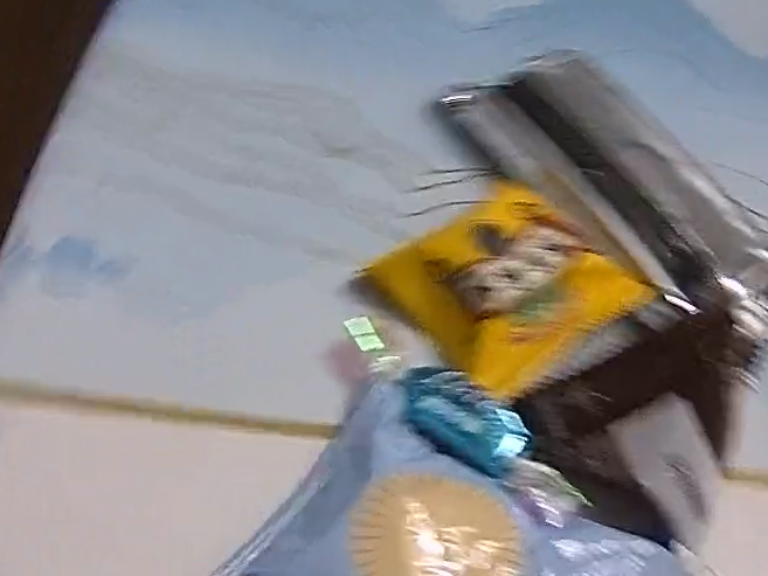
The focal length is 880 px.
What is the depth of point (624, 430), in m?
0.193
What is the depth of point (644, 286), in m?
0.227
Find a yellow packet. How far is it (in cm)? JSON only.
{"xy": [506, 289], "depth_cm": 21.3}
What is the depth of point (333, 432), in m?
0.211
